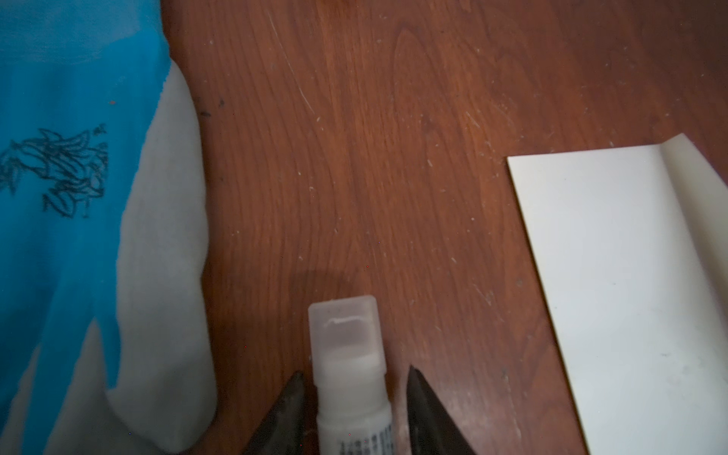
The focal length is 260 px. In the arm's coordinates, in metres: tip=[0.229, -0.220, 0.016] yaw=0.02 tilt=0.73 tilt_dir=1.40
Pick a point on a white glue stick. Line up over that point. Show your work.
White glue stick: at (345, 355)
Going straight down, the gripper lands at: (355, 385)
Offset right in the picture ≈ -0.006 m
Offset up in the picture ≈ 0.012 m
Picture right, in the arm's axes = (cos(yaw), sin(yaw)) = (cos(0.02), sin(0.02)) = (1.000, 0.020)
Picture up, in the arm's axes = (-sin(yaw), cos(yaw)) = (-0.020, 1.000)
Move = offset right * picture right + offset up * picture up = -0.006 * (1.000, 0.020) + 0.012 * (-0.020, 1.000) = (-0.006, 0.012) m
New position = tip + move = (0.229, -0.220) + (-0.006, 0.012) = (0.223, -0.208) m
Distance to move = sqrt((-0.006)^2 + 0.012^2) = 0.013 m
Lined up before the move (within 0.02 m)? 0.013 < 0.02, so yes
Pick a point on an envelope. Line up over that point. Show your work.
Envelope: at (630, 275)
Going straight down, the gripper lands at: (355, 385)
Offset right in the picture ≈ 0.150 m
Offset up in the picture ≈ 0.041 m
Picture right, in the arm's axes = (cos(yaw), sin(yaw)) = (cos(0.02), sin(0.02)) = (1.000, 0.020)
Picture up, in the arm's axes = (-sin(yaw), cos(yaw)) = (-0.020, 1.000)
Move = offset right * picture right + offset up * picture up = 0.150 * (1.000, 0.020) + 0.041 * (-0.020, 1.000) = (0.149, 0.044) m
New position = tip + move = (0.229, -0.220) + (0.149, 0.044) = (0.378, -0.176) m
Distance to move = sqrt(0.149^2 + 0.044^2) = 0.155 m
Lined up before the move (within 0.02 m)? 0.155 >= 0.02, so no
